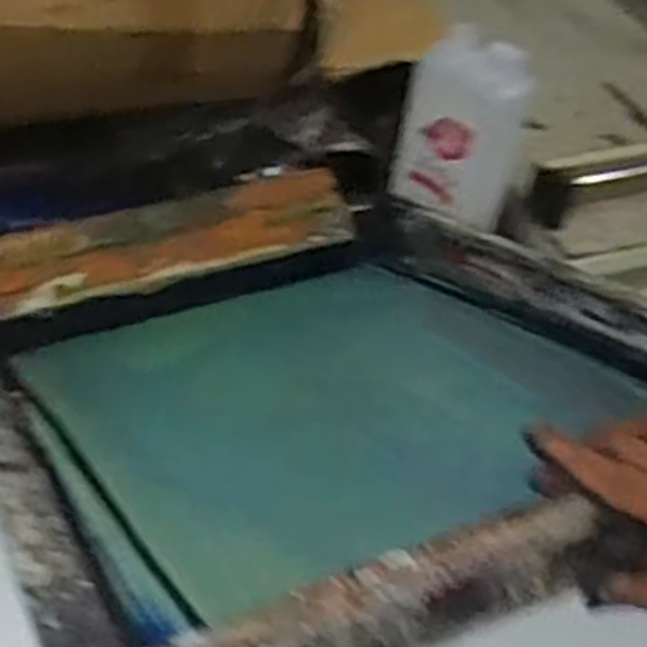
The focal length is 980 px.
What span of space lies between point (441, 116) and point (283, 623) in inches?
23.58

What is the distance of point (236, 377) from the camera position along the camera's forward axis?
724mm

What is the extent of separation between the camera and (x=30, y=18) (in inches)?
30.52

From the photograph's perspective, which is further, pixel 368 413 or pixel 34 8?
pixel 34 8

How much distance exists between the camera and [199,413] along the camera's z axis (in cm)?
68.8

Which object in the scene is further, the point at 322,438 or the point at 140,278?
the point at 140,278

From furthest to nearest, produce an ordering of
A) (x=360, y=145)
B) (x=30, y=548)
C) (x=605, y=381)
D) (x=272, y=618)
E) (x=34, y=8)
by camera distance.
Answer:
(x=360, y=145) → (x=34, y=8) → (x=605, y=381) → (x=30, y=548) → (x=272, y=618)

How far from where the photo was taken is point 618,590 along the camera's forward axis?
470mm

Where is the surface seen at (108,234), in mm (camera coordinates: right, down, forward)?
(-187, -77, 853)

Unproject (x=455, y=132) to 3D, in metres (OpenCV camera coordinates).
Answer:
(0.120, -0.173, 0.911)

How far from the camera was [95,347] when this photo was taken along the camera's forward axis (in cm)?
78.6

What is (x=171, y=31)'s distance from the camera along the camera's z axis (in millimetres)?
823

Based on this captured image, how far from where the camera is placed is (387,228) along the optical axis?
0.921 meters

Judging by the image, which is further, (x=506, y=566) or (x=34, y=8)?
(x=34, y=8)

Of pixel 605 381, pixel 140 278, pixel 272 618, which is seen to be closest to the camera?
pixel 272 618

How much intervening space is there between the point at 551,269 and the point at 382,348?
14.0 centimetres

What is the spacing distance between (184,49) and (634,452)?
553mm

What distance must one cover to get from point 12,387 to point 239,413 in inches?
7.00

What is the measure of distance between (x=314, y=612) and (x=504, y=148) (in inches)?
23.35

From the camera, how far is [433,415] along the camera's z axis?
66.6cm

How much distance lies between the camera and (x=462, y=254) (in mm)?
847

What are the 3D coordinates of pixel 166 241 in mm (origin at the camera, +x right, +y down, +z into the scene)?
(-138, -72, 862)

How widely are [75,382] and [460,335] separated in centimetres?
29.3
